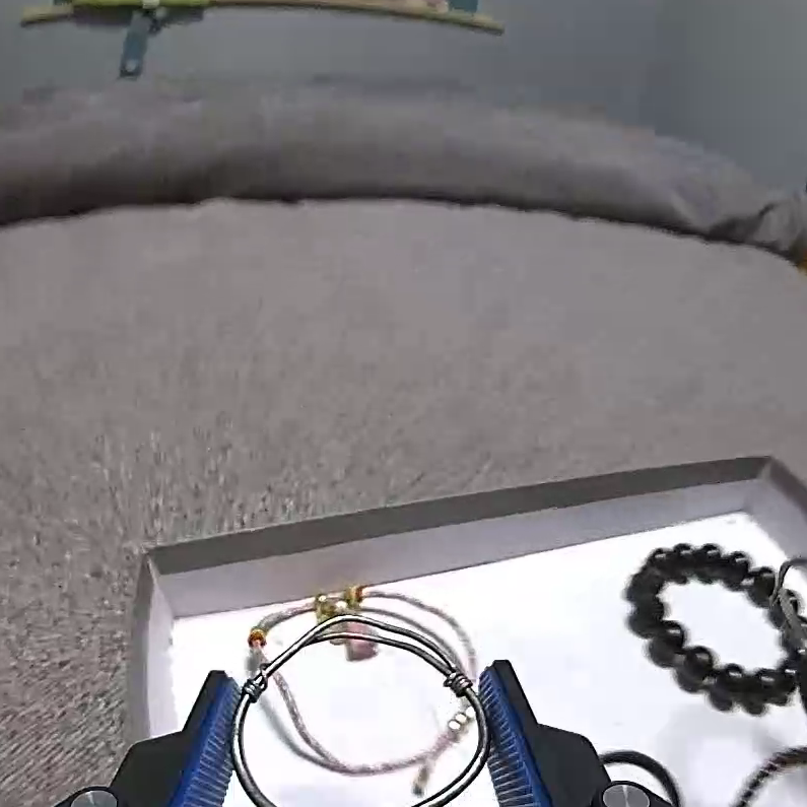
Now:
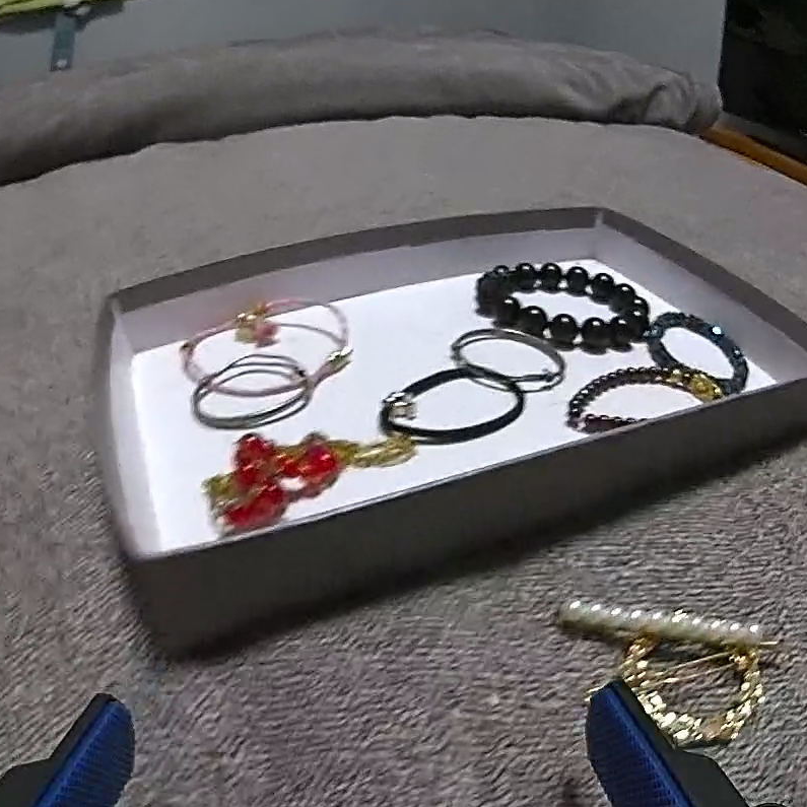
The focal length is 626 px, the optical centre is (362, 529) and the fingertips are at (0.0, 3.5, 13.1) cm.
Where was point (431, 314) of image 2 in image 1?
[570, 617]
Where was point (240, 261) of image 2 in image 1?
[327, 523]
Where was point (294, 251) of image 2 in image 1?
[398, 514]
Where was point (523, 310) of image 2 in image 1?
[686, 648]
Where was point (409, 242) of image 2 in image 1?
[541, 504]
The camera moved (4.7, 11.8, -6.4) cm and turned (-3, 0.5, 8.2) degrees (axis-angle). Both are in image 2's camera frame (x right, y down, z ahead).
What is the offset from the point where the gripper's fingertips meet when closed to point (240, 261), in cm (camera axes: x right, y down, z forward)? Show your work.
Match in image 1: (327, 523)
Lens distortion: too large to triangulate
Estimated depth ~ 27.8 cm
Right of the camera ~ -5.9 cm
Down from the camera ~ -12.9 cm
From the fingertips = (right, down, depth) - fingertips = (-5.9, -12.9, 27.8) - (0.0, 3.5, 13.1) = (-5.9, -16.4, 14.7) cm
Between the fingers? no
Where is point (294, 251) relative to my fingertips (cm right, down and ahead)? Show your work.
Match in image 1: (398, 514)
Lens distortion: too large to triangulate
Estimated depth ~ 28.6 cm
Right of the camera ~ -3.3 cm
Down from the camera ~ -13.7 cm
From the fingertips = (right, down, depth) - fingertips = (-3.3, -13.7, 28.6) - (0.0, 3.5, 13.1) = (-3.3, -17.2, 15.5) cm
Between the fingers? no
